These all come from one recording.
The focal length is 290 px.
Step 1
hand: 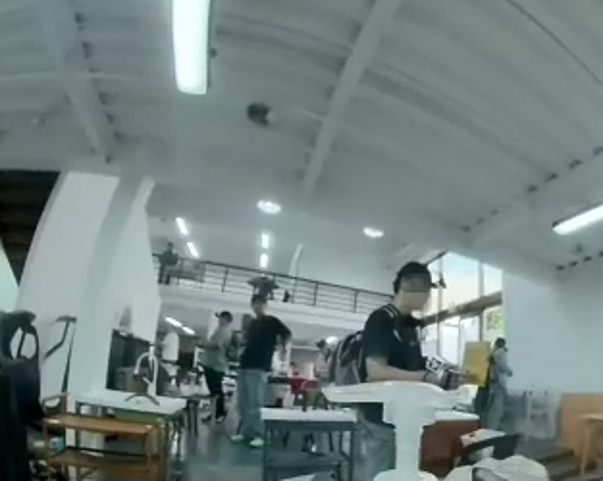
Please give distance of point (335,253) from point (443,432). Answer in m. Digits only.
3.79

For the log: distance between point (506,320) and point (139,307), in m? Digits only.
6.13

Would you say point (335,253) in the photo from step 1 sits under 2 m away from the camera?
no

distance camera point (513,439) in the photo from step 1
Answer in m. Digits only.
1.47

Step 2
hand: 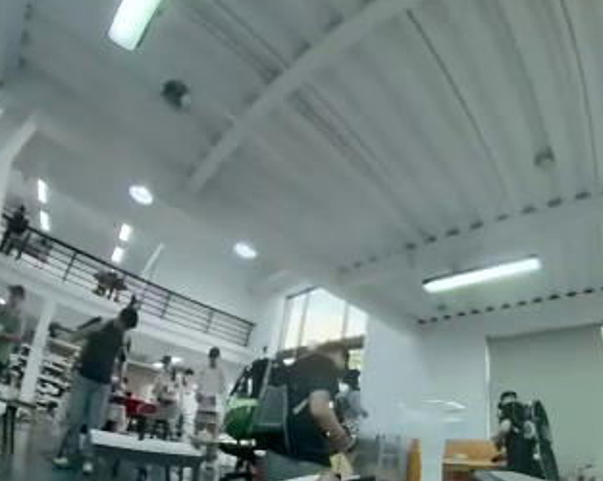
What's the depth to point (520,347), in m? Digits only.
3.09

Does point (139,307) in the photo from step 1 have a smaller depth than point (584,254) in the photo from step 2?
no

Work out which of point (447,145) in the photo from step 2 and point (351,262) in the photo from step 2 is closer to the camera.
point (447,145) in the photo from step 2

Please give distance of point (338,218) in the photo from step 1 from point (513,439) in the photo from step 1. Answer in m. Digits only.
2.53

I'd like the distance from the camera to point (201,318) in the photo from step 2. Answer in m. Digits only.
5.92

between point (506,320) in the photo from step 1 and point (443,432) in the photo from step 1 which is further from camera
point (506,320) in the photo from step 1

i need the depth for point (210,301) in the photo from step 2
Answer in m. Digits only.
5.96

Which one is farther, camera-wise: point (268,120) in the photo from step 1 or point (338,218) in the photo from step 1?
point (338,218) in the photo from step 1

